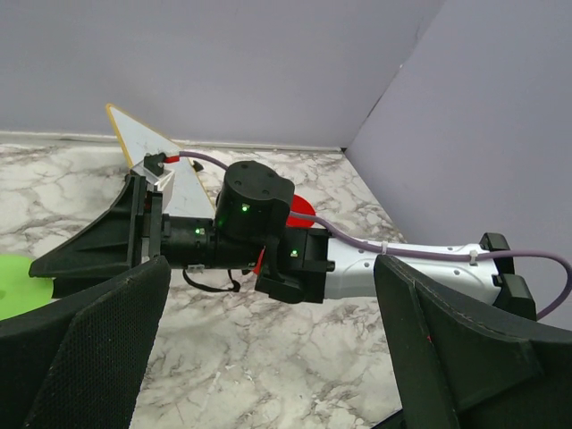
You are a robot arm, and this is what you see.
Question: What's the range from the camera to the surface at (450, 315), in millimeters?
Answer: ~83 millimeters.

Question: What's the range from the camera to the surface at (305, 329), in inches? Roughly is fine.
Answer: ~26 inches.

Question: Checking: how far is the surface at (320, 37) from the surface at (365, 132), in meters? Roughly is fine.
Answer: ~0.40 meters.

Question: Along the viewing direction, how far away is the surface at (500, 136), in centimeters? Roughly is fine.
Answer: ~82 centimeters.

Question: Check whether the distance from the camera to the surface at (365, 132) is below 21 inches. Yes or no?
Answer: No.

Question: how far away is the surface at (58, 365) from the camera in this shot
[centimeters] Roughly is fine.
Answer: ~8 centimeters.

